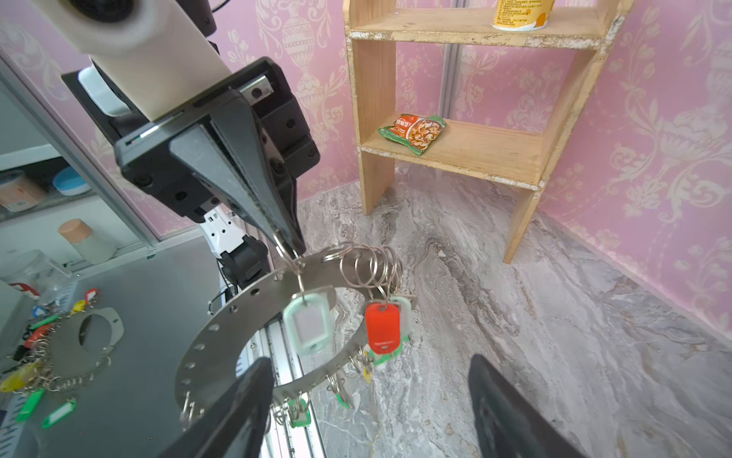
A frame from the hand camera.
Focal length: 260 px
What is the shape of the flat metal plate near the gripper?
A ring with an open centre
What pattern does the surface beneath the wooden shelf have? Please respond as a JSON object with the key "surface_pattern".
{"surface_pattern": "grey marble-like veining"}
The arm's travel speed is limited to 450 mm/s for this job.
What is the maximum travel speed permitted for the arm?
450 mm/s
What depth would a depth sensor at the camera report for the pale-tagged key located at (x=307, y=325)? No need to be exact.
126 millimeters
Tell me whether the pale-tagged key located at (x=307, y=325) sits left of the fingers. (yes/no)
yes
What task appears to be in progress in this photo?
Handling tags on a metal ring
